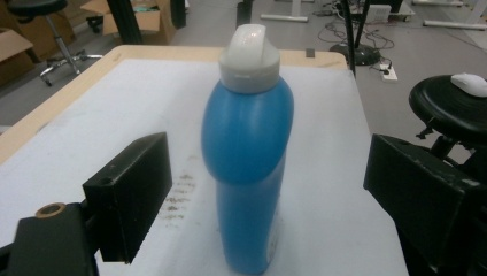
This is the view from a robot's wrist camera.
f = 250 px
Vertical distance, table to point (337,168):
0 cm.
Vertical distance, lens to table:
25 cm.
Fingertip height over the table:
16 cm.
